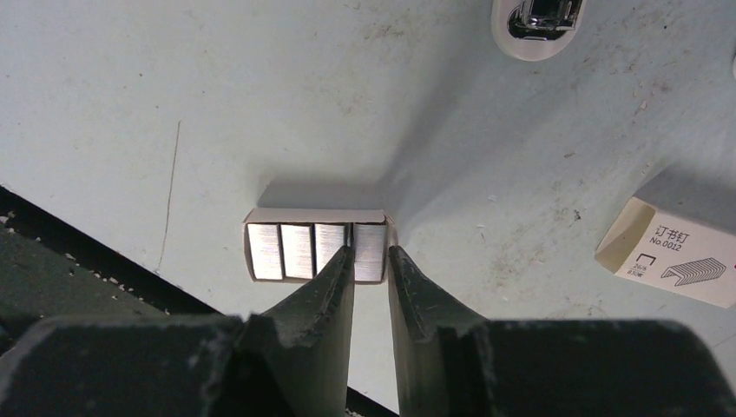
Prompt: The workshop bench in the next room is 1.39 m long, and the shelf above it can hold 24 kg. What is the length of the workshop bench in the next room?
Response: 1.39 m

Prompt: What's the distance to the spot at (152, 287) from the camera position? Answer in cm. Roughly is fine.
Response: 18 cm.

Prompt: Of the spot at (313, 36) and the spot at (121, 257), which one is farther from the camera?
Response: The spot at (121, 257).

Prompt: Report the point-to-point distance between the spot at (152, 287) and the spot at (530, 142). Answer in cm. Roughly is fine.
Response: 18 cm.

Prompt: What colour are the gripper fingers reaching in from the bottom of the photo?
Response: The gripper fingers are black.

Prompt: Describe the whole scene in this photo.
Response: A dark gripper reaches over a pale, scuffed tabletop towards an open box holding silvery blocks of staples. A printed carton lies to the right, and a rounded white object with a black and shiny part is partly visible at the top. Shadows stretch across the table.

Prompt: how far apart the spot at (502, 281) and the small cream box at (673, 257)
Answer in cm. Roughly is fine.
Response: 6 cm.

